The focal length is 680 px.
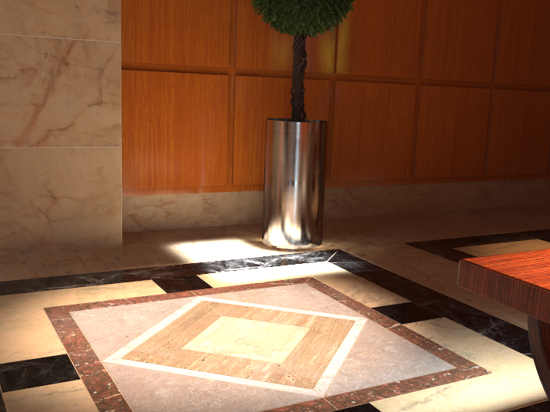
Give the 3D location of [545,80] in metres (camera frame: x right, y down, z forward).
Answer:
(2.42, -1.12, 5.97)

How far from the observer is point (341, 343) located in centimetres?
271

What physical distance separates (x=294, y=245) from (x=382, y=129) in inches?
59.8

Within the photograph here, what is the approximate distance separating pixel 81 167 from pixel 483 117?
3407mm

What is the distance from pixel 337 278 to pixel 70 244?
1.58m

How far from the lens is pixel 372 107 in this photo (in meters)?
5.18

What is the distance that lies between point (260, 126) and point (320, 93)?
1.76 feet

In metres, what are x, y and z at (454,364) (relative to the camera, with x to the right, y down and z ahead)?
(0.68, 0.60, 2.53)

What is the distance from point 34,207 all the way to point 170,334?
1.56 metres

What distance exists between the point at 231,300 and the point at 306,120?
166cm

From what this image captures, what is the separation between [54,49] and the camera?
3.80m

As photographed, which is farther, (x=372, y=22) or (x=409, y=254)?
(x=372, y=22)

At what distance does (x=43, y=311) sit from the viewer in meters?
2.98

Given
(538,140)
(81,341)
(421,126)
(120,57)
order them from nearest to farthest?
1. (81,341)
2. (120,57)
3. (421,126)
4. (538,140)

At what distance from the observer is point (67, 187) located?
3956 mm

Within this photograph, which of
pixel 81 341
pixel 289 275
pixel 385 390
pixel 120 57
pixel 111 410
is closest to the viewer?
pixel 111 410

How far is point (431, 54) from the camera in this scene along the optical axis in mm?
5349

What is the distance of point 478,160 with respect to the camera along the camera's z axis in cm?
578

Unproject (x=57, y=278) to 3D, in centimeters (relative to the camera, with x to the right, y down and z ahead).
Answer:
(-109, 36, 347)

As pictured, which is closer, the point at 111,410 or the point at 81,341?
the point at 111,410

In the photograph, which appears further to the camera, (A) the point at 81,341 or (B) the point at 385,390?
(A) the point at 81,341

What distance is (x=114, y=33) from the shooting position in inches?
154

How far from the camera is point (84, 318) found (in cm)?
292
